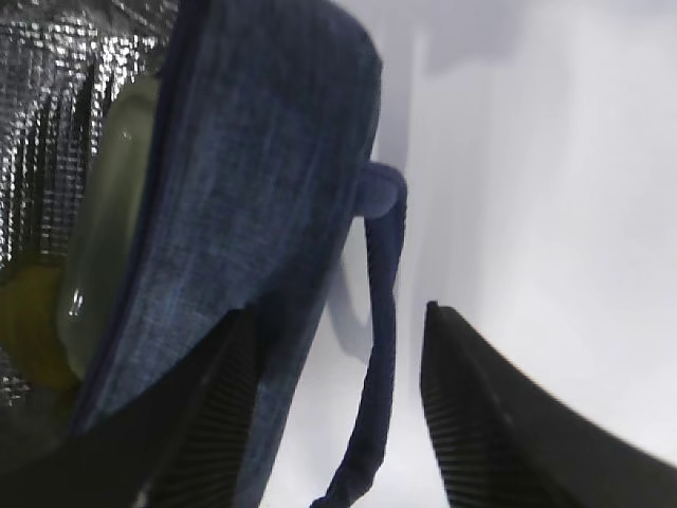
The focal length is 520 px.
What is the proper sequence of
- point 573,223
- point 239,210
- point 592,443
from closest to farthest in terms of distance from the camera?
point 592,443
point 239,210
point 573,223

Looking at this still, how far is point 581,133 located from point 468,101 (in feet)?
0.176

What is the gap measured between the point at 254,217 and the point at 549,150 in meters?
0.170

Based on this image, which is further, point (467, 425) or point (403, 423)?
point (403, 423)

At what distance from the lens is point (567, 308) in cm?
23.8

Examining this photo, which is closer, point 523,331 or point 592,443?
point 592,443

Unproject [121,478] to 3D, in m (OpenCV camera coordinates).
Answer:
(-0.026, 0.028, 0.061)

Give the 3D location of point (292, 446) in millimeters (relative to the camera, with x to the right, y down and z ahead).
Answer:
(-27, 117, 288)

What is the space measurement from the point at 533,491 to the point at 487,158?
0.208 meters

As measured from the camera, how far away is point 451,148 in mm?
257

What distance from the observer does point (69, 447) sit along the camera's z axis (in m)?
0.069

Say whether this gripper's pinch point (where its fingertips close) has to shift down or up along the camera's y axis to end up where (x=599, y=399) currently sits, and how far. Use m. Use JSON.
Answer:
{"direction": "down", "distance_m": 0.049}

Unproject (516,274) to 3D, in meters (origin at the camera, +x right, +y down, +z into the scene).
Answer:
(0.083, 0.019, 0.245)

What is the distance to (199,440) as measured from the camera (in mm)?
78

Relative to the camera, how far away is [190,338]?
5.05 inches

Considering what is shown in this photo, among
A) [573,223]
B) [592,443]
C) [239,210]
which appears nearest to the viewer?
[592,443]

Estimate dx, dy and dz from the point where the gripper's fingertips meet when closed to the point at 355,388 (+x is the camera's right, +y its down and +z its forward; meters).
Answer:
(0.009, 0.055, 0.149)

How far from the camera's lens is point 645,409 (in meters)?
0.229

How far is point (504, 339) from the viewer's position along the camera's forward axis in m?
0.252

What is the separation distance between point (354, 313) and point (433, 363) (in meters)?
0.161

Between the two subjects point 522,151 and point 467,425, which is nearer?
point 467,425

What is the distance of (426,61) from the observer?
0.261 m

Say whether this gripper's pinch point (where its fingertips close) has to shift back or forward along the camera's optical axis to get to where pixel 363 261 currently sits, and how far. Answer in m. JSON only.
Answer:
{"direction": "forward", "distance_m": 0.143}

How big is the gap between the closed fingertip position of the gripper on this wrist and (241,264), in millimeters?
29

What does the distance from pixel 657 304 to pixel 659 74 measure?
0.098m

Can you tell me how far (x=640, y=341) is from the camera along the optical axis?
228 mm

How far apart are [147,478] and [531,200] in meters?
0.216
